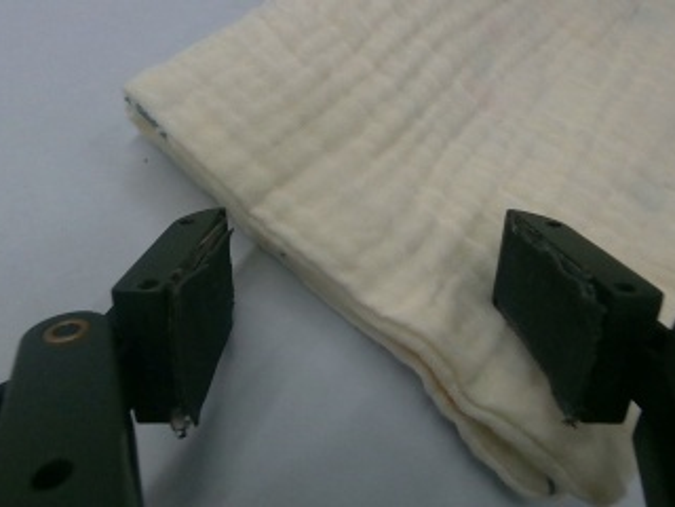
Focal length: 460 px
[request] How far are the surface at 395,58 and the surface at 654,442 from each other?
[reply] 11.5 cm.
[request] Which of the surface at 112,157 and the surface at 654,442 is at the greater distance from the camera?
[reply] The surface at 112,157.
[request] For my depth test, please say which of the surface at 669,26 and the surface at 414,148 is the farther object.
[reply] The surface at 669,26.
